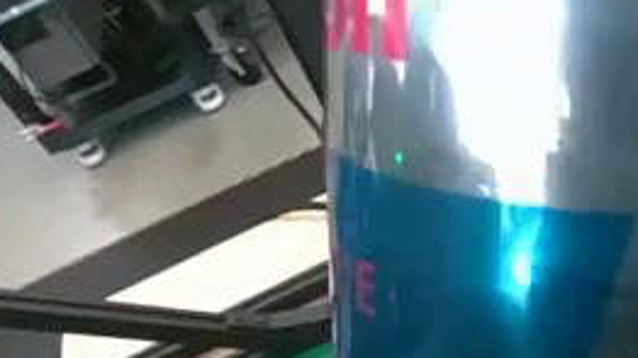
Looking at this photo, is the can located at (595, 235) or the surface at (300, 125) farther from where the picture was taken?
surface at (300, 125)
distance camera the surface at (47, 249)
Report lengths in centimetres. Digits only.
259.1
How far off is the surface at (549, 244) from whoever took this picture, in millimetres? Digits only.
62
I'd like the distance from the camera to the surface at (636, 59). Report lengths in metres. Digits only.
0.058
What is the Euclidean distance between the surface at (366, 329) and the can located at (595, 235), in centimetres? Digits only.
2.5
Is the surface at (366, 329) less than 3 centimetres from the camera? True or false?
False.
